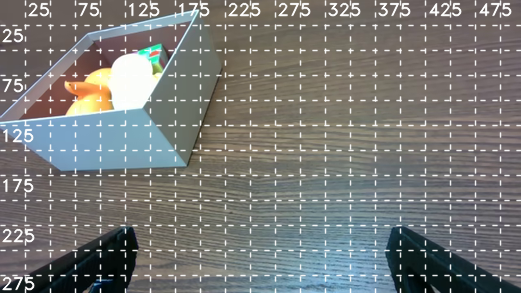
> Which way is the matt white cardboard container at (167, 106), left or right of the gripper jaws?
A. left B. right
A. left
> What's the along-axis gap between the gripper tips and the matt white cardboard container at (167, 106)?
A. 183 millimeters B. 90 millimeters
A. 183 millimeters
